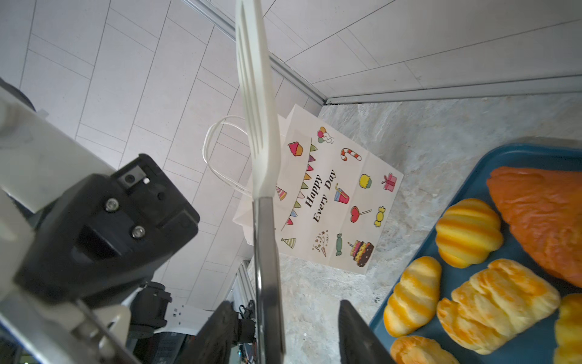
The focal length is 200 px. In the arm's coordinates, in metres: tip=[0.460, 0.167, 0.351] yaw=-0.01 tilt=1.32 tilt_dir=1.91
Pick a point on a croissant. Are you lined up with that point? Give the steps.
Croissant: at (411, 306)
Spot straight below the gripper: (481, 346)
Error right in the picture ≈ -0.061 m
Error up in the picture ≈ 0.049 m
Picture right, in the arm's axes = (cos(yaw), sin(yaw)) = (cos(-0.01), sin(-0.01)) = (1.000, -0.010)
Picture up, in the arm's axes = (-sin(yaw), cos(yaw)) = (0.010, 1.000)
Move = error right × picture right + error up × picture up = -0.061 × (1.000, -0.010) + 0.049 × (0.010, 1.000) = (-0.061, 0.050) m
Target = tip + move = (0.460, 0.167) + (-0.061, 0.050) = (0.399, 0.217) m
Length of the move = √((-0.061)² + 0.050²) = 0.079 m
Lined up (within 0.02 m)? 0.079 ≥ 0.02, so no
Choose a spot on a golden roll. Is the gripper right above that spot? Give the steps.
Golden roll: at (469, 237)
Spot straight below the gripper: (481, 346)
Error right in the picture ≈ 0.046 m, after correcting for the viewing angle (in raw pixels, the point is left of the landing spot)
Error up in the picture ≈ 0.106 m
Picture right, in the arm's axes = (cos(yaw), sin(yaw)) = (cos(-0.01), sin(-0.01)) = (1.000, -0.010)
Picture up, in the arm's axes = (-sin(yaw), cos(yaw)) = (0.010, 1.000)
Move = error right × picture right + error up × picture up = 0.046 × (1.000, -0.010) + 0.106 × (0.010, 1.000) = (0.047, 0.106) m
Target = tip + move = (0.460, 0.167) + (0.047, 0.106) = (0.507, 0.273) m
Length of the move = √(0.047² + 0.106²) = 0.116 m
Lined up (within 0.02 m)? 0.116 ≥ 0.02, so no
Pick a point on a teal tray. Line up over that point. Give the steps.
Teal tray: at (508, 154)
Spot straight below the gripper: (481, 346)
Error right in the picture ≈ 0.130 m
Error up in the picture ≈ 0.204 m
Picture right, in the arm's axes = (cos(yaw), sin(yaw)) = (cos(-0.01), sin(-0.01)) = (1.000, -0.010)
Picture up, in the arm's axes = (-sin(yaw), cos(yaw)) = (0.010, 1.000)
Move = error right × picture right + error up × picture up = 0.130 × (1.000, -0.010) + 0.204 × (0.010, 1.000) = (0.132, 0.203) m
Target = tip + move = (0.460, 0.167) + (0.132, 0.203) = (0.592, 0.370) m
Length of the move = √(0.132² + 0.203²) = 0.242 m
Lined up before the move (within 0.02 m)? 0.242 ≥ 0.02, so no
